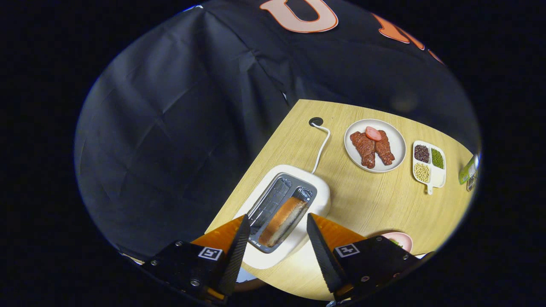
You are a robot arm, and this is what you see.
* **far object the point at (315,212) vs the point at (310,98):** point at (310,98)
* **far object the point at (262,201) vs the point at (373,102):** point at (373,102)
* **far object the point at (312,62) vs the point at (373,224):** point at (312,62)
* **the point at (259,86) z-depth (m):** 0.736
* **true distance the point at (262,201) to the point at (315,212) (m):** 0.094
